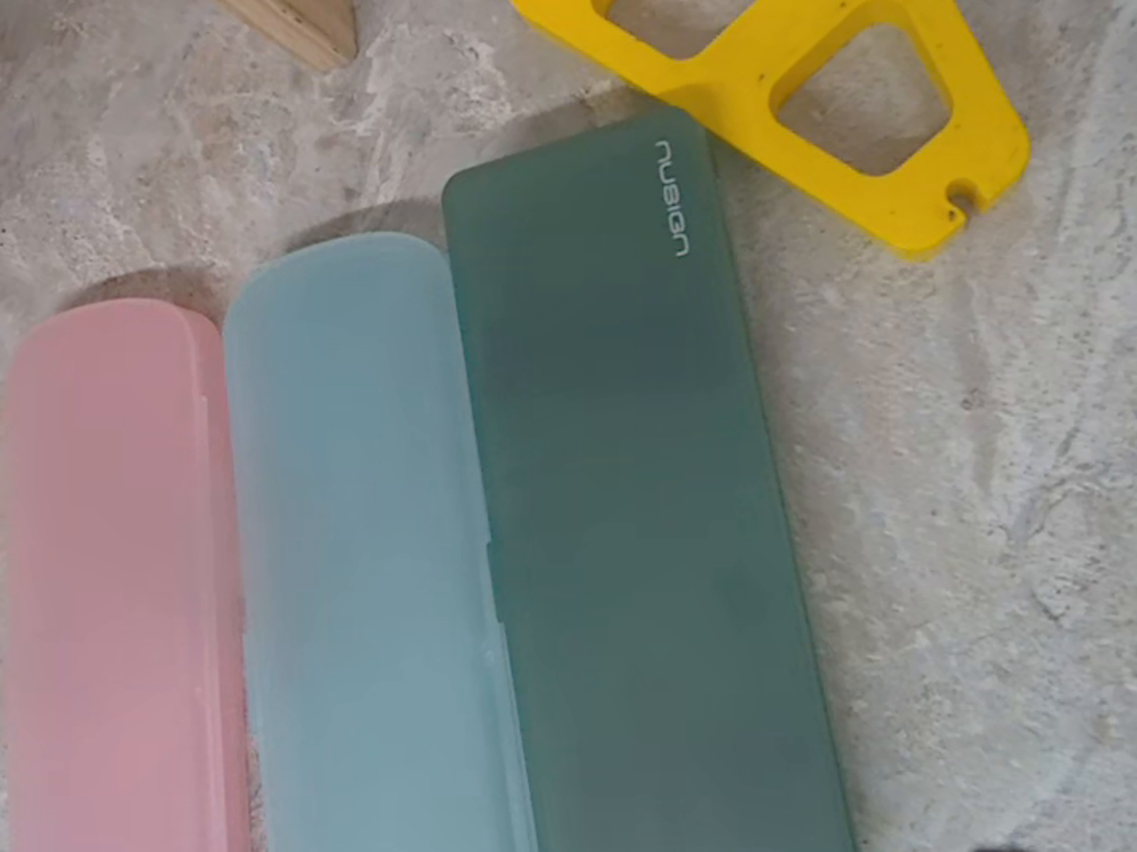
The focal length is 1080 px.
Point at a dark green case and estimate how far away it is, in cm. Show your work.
Position in the image: (646, 576)
Edge pixels: (506, 637), (799, 579)
Size in pixels = sqrt((799 - 506)**2 + (637 - 579)**2) = 299 px
Actual size ~ 7.2 cm
Depth = focal length * actual size / size in pixels = 1080 * 7.2 / 299 = 26.0 cm
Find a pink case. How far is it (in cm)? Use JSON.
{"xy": [123, 670], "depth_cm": 32.4}
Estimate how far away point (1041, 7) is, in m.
0.25
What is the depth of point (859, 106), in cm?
26.8
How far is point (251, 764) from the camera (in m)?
0.32
